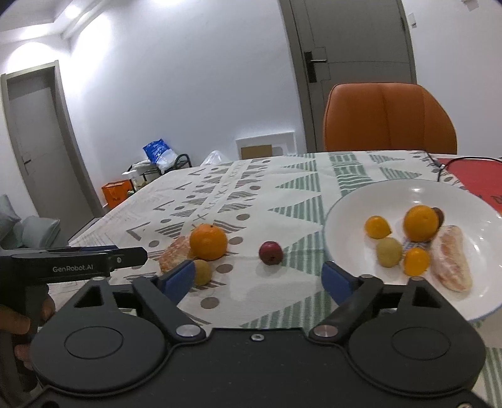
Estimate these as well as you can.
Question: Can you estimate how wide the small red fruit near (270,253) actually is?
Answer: 2.5 centimetres

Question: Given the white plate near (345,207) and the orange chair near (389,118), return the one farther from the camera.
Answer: The orange chair

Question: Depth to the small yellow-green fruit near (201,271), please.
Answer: 21.7 centimetres

